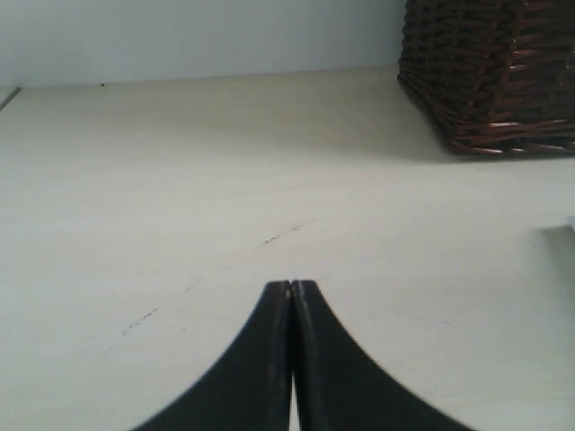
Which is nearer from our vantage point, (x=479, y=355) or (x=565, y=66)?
(x=479, y=355)

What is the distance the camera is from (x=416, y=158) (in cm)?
47.8

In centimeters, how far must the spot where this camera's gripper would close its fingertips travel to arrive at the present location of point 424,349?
20.9

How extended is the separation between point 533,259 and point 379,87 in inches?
13.40

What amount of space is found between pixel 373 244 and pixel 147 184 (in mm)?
236

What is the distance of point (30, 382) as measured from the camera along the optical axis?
285 mm

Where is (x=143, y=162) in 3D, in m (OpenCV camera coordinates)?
(-0.156, -0.035, 0.486)

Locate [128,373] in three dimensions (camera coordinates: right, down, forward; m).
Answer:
(-0.101, 0.115, 0.288)

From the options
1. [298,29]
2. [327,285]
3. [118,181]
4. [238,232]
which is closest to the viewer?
[327,285]

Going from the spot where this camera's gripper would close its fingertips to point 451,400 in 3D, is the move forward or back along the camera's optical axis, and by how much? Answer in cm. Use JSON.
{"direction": "forward", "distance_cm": 14.8}

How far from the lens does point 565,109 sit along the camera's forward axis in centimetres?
43.0

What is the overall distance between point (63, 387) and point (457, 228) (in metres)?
0.32

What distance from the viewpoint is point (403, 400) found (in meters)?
0.07

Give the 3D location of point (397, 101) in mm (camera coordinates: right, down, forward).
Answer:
(147, -123, 586)

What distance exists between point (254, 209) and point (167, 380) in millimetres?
174

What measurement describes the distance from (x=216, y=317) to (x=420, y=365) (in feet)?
0.47

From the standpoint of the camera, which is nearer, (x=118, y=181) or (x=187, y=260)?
(x=187, y=260)

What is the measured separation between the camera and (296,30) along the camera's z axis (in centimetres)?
63.5

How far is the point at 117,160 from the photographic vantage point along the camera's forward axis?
49.3cm

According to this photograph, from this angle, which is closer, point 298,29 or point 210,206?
point 210,206

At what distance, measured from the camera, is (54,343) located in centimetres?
30.8

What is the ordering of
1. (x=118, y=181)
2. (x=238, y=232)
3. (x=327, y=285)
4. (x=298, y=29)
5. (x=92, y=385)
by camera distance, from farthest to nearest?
1. (x=298, y=29)
2. (x=118, y=181)
3. (x=238, y=232)
4. (x=327, y=285)
5. (x=92, y=385)

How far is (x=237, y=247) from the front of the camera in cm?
37.6

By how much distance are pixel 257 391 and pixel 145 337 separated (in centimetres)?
26.6

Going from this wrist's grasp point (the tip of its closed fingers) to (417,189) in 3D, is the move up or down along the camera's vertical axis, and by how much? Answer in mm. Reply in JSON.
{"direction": "up", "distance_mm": 38}

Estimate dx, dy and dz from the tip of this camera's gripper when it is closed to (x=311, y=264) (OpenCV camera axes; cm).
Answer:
(1.9, 2.4, 23.9)

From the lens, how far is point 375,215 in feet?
1.33
